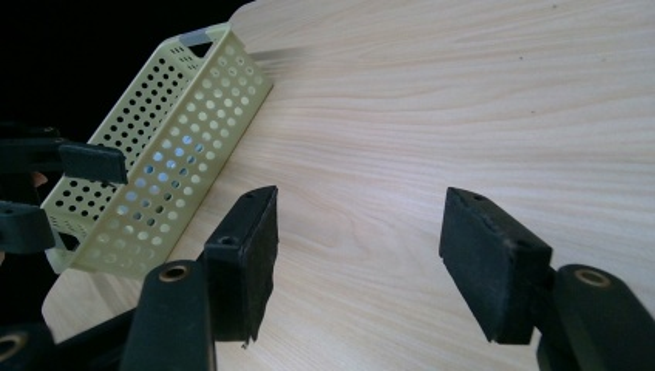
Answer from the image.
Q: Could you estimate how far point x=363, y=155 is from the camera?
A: 270 mm
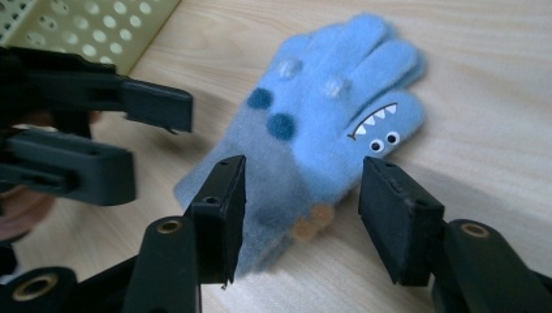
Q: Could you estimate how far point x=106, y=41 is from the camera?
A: 243 mm
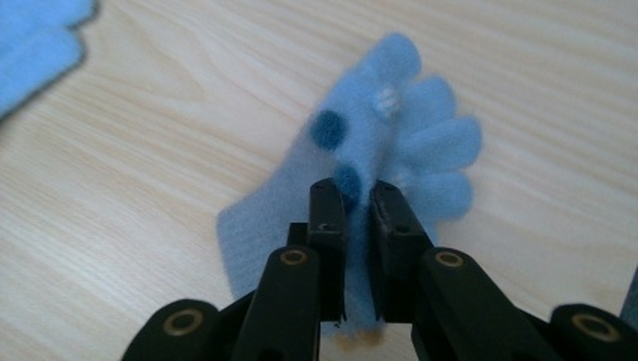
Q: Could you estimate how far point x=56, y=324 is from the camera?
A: 142 mm
